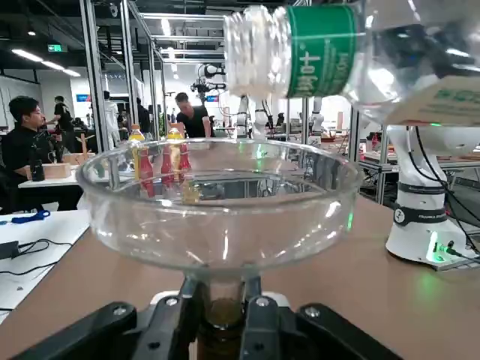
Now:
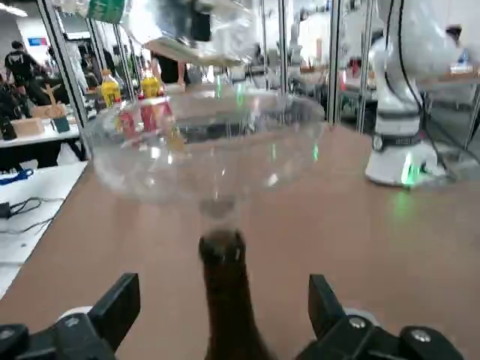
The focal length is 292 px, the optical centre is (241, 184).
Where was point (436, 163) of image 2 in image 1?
[464, 244]
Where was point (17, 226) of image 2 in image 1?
[19, 268]
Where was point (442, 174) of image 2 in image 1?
[473, 256]
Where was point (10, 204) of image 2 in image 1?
[19, 243]
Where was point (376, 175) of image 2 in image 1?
[398, 250]
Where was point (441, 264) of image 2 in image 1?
out of view
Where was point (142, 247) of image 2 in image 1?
[140, 304]
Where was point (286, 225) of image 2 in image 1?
[297, 297]
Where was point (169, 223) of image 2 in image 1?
[173, 281]
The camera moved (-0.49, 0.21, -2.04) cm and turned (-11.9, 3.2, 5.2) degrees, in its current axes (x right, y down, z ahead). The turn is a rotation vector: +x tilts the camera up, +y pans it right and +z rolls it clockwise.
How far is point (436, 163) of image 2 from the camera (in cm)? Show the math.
Match in image 1: (464, 244)
Lens distortion: small
Without the rotation = (464, 244) rotated by (11.9, -3.2, -5.2) degrees = (438, 163)
Shift in x = 438 - 436 = 2 px, too small to triangulate
Estimated depth: about 83.6 cm
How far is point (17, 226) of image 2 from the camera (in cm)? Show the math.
Match in image 1: (19, 268)
Lens distortion: small
Without the rotation = (19, 268) rotated by (11.9, -3.2, -5.2) degrees = (9, 228)
Shift in x = 9 - 17 = -8 px, too small to triangulate
Estimated depth: about 81.7 cm
